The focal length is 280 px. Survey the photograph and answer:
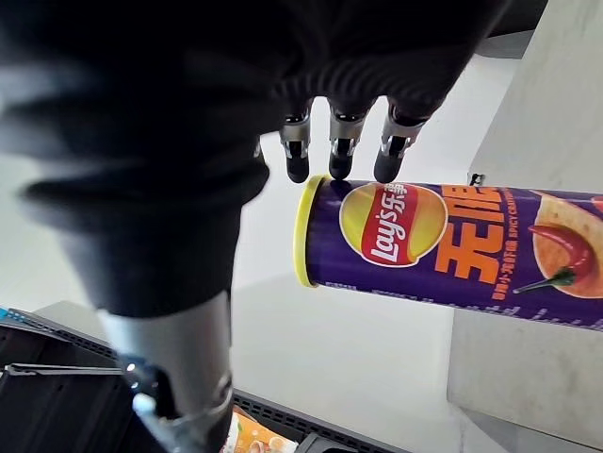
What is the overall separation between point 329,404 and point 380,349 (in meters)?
0.16

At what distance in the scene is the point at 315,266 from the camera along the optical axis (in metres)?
0.15

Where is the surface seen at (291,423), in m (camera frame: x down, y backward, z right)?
(0.365, -0.561, -0.006)

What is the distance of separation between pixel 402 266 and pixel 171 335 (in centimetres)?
10.8

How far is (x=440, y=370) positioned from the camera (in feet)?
1.92

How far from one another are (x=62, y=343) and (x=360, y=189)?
81.2cm

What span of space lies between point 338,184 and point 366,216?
2.6 centimetres

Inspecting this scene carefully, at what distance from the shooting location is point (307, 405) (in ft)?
2.01

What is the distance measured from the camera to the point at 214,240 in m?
0.06

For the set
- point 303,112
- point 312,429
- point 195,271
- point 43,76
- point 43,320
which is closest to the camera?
point 43,76

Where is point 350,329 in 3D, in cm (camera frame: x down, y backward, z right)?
(20.8, -64.3, 12.7)

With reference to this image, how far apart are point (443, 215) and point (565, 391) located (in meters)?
0.30

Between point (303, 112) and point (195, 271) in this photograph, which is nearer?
point (195, 271)

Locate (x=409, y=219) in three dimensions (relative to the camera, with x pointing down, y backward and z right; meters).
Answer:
(-0.009, -0.138, 0.055)

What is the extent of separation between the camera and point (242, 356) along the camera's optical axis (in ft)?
2.23

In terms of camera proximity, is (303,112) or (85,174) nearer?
(85,174)

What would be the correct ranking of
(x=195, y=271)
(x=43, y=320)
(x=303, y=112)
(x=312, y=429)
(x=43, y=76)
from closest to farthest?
1. (x=43, y=76)
2. (x=195, y=271)
3. (x=303, y=112)
4. (x=312, y=429)
5. (x=43, y=320)

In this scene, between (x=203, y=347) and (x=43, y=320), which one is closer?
(x=203, y=347)

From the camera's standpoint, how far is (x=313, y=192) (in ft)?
0.51

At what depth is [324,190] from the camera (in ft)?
0.51

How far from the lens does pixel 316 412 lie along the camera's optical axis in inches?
23.78

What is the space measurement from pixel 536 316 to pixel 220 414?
0.14m

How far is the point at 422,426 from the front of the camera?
0.56 m
